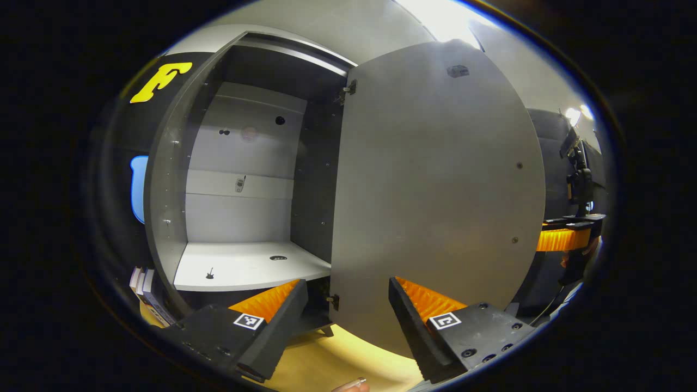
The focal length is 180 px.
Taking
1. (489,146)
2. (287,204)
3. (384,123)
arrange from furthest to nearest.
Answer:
(287,204)
(384,123)
(489,146)

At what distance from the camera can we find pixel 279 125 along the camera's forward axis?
0.542 metres

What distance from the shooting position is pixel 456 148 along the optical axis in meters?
0.197

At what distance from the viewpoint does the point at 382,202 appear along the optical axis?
11.30 inches

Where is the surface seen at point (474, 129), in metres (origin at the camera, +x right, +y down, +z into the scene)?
(0.174, -0.107, 0.175)

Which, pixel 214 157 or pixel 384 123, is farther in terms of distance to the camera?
pixel 214 157

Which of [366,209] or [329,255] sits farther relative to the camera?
[329,255]

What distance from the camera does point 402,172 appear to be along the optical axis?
10.30 inches

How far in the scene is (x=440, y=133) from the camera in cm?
21.3

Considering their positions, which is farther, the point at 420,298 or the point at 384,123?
the point at 384,123

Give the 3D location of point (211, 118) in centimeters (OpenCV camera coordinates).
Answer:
(-44.0, -29.4, 37.4)

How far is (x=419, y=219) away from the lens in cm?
23.7

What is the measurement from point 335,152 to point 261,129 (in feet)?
1.028

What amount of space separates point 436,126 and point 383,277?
29.4 centimetres

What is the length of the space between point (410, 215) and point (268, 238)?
0.493 meters

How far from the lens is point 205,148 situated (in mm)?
381

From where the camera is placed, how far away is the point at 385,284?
0.876ft

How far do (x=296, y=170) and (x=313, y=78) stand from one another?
1.179 ft

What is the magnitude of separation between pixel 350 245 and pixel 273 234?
1.147 ft

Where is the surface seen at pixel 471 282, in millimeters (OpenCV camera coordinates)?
(167, 128, 164)

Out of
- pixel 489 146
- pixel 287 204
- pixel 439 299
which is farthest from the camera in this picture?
pixel 287 204

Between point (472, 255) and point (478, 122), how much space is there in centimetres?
20.4

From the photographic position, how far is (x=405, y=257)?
246mm
